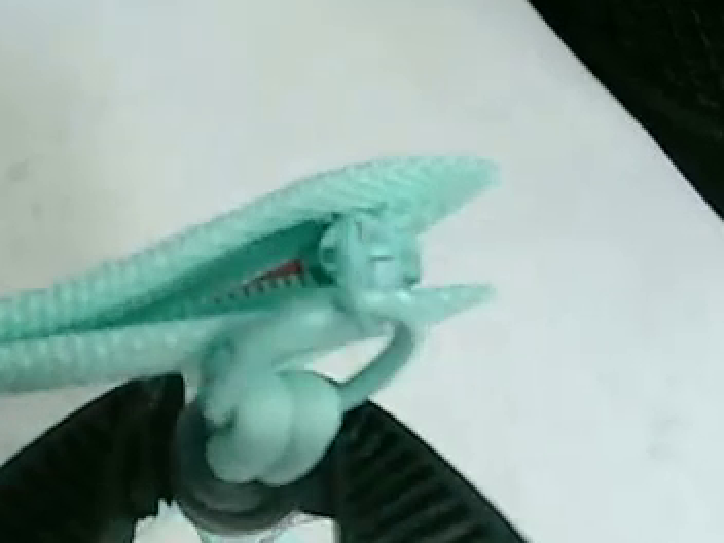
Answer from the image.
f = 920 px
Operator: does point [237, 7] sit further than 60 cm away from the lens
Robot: No.
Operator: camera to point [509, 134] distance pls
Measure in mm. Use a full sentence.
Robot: Seen from the camera, point [509, 134] lies at a depth of 425 mm.
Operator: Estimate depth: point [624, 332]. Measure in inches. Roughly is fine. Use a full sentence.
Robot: The z-distance from the camera to point [624, 332] is 16 in.
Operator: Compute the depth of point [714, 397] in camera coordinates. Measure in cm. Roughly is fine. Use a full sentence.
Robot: The camera sees point [714, 397] at a depth of 42 cm.
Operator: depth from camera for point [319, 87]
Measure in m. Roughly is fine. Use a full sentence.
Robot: The camera sees point [319, 87] at a depth of 0.38 m.
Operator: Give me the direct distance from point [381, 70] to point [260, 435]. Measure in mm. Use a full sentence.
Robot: The direct distance between point [381, 70] and point [260, 435] works out to 308 mm.
